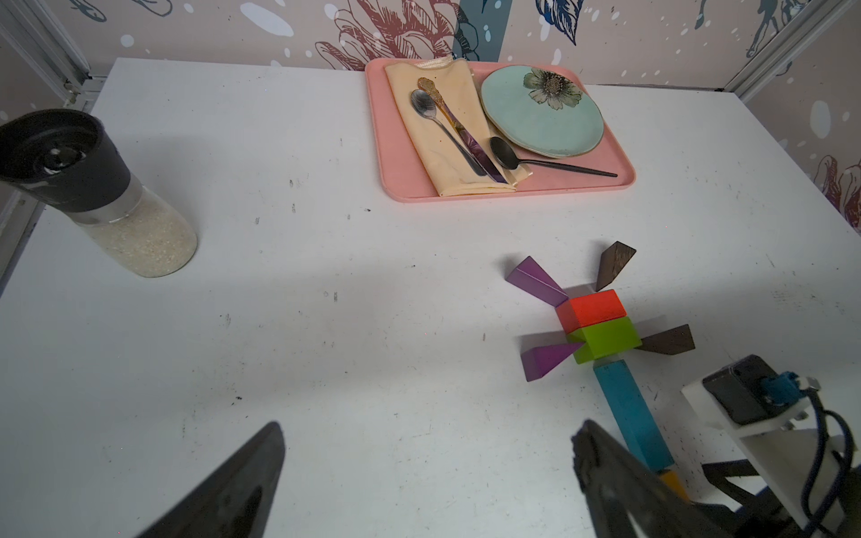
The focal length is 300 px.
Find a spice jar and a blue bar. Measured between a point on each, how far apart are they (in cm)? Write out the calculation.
Spice jar: pixel (93, 196), depth ≈ 21.2 cm
Blue bar: pixel (632, 415), depth ≈ 29.2 cm
Offset across the image ≈ 46.8 cm
Depth offset = 29.2 − 21.2 = 8.0 cm
Straight-line distance = √(offset across the image² + depth offset²) = √(46.8² + 8.0²) = 47.5 cm
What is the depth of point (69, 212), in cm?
21.5
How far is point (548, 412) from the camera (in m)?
0.294
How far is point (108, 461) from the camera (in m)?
0.228
